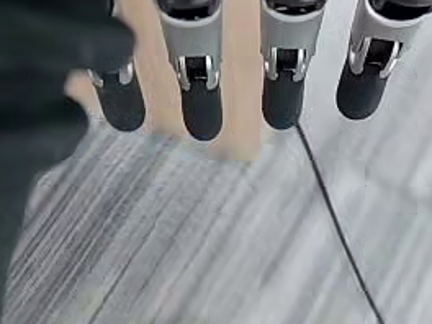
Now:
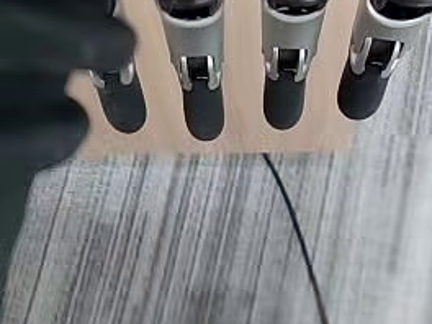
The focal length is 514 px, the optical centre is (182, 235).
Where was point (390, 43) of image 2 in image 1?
on the gripper
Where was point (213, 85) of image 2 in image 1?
on the gripper
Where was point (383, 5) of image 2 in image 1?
on the gripper
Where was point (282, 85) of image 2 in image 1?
on the gripper
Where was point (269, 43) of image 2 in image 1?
on the gripper
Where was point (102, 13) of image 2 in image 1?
on the gripper
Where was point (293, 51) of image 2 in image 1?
on the gripper
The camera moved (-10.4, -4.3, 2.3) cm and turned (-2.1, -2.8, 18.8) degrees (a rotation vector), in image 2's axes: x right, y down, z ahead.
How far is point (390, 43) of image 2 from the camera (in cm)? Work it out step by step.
In image 1: it moves with the camera, so can't triangulate
Estimated depth ≈ 13.2 cm
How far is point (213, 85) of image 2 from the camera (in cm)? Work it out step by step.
In image 1: it moves with the camera, so can't triangulate
Estimated depth ≈ 17.2 cm
